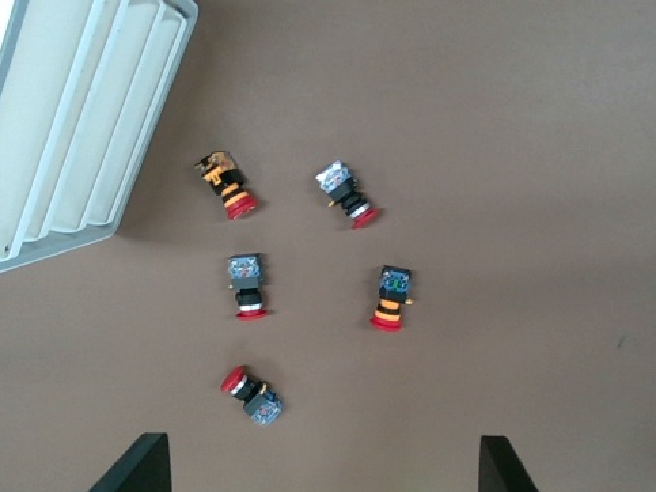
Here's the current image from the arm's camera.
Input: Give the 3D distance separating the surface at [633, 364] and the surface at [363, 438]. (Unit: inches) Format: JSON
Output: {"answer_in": 14.4}
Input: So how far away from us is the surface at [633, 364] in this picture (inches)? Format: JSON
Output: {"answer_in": 25.6}
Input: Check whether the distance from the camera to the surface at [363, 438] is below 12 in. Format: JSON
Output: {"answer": false}
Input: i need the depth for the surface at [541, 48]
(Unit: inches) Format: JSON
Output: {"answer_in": 23.4}
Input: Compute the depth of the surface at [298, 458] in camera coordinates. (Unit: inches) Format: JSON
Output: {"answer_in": 27.6}
